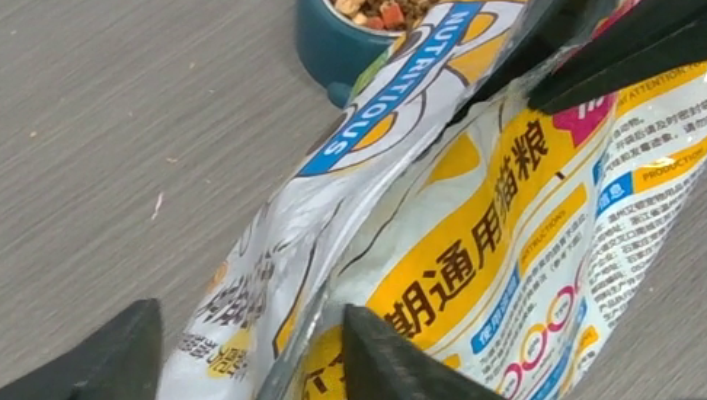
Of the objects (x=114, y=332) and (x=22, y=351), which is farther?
(x=22, y=351)

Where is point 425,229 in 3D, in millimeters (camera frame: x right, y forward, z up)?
(18, 169, -8)

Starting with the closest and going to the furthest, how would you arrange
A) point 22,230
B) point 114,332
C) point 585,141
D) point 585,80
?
point 114,332, point 585,80, point 585,141, point 22,230

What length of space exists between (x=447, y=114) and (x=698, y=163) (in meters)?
0.146

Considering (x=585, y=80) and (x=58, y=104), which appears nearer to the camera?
(x=585, y=80)

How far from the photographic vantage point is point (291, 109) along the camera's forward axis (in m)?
0.501

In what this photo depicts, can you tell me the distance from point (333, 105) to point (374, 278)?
1.152ft

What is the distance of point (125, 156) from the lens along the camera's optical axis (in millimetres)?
481

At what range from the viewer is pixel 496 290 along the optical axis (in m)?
0.197

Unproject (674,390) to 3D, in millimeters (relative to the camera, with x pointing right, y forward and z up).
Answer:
(185, 388, -112)

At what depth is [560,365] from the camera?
26.0 cm

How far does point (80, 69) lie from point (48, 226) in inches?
6.21

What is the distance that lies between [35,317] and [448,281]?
34.5cm

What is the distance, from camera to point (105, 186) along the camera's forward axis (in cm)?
46.6

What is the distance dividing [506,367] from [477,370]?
2.2cm

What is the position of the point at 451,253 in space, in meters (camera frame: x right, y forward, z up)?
(0.026, 0.177, -0.015)

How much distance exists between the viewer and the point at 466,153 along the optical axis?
0.564 ft

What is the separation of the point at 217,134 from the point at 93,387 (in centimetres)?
41.8

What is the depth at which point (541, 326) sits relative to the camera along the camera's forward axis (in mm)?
235

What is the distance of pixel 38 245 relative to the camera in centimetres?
44.0

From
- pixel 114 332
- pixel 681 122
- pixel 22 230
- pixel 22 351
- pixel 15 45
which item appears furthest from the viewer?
pixel 15 45

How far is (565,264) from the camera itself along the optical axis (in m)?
0.237

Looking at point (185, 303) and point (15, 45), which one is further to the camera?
point (15, 45)
